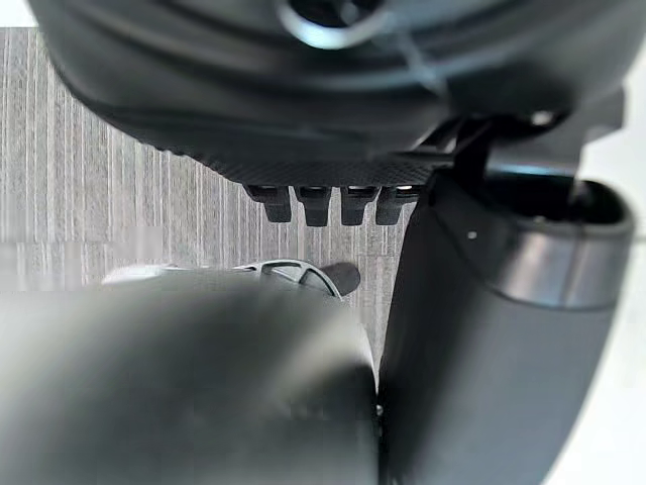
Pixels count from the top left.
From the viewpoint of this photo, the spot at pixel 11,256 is 595 millimeters away.
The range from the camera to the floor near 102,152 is 598 millimeters.
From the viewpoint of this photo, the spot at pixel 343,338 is 82 millimeters away.
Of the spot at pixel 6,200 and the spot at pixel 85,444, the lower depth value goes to the spot at pixel 85,444.
